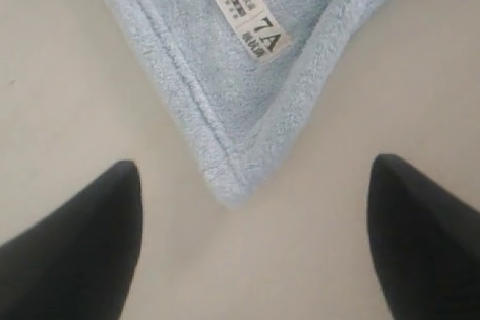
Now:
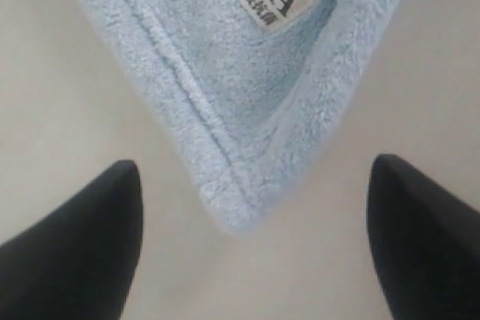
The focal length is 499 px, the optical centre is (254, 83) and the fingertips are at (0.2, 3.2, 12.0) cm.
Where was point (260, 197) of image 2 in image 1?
[247, 177]
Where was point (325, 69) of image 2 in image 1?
[295, 86]
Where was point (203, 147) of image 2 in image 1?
[208, 143]
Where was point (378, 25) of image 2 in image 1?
[331, 58]
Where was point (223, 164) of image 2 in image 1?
[222, 156]
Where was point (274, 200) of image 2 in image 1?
[257, 179]
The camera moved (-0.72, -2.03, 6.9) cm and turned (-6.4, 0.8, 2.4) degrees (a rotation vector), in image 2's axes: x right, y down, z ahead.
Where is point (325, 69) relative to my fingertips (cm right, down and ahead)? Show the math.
Same point in image 1: (295, 86)
Lens distortion: small
With the camera's turn undone = (295, 86) rotated by (6.4, -0.8, -2.4) degrees = (287, 29)
Disparity in y = 29 - 69 = -40 px
Pixels from centre = 29 - 83 = -54 px
Depth = (focal length * move down - pixels from centre * move ahead) / disparity = (499 * (-2.03) - (-54) * 6.9) / (-40) = (-1012.97 - (-372.6)) / (-40) = -640.37 / (-40) = 16.0 cm
Right of the camera = (x - centre x) * depth / focal length = (325 - 254) * 16.0 / 499 = 2.3 cm
Down from the camera = (y - centre y) * depth / focal length = (69 - 83) * 16.0 / 499 = -0.4 cm
Offset = (right, down, depth) - fingertips = (2.3, -0.4, 16.0) - (0.2, 3.2, 12.0) = (2.1, -3.6, 4.0) cm
Between the fingers? no
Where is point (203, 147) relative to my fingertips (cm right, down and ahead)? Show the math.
Same point in image 1: (208, 143)
Lens distortion: small
With the camera's turn undone = (208, 143) rotated by (6.4, -0.8, -2.4) degrees = (203, 89)
Disparity in y = 89 - 147 = -58 px
Pixels from centre = 89 - 83 = 6 px
Depth = (focal length * move down - pixels from centre * move ahead) / disparity = (499 * (-2.03) - 6 * 6.9) / (-58) = (-1012.97 - 41.4) / (-58) = -1054.37 / (-58) = 18.2 cm
Right of the camera = (x - centre x) * depth / focal length = (203 - 254) * 18.2 / 499 = -1.9 cm
Down from the camera = (y - centre y) * depth / focal length = (147 - 83) * 18.2 / 499 = 2.3 cm
Offset = (right, down, depth) - fingertips = (-1.9, 2.3, 18.2) - (0.2, 3.2, 12.0) = (-2.1, -0.9, 6.2) cm
Between the fingers? no
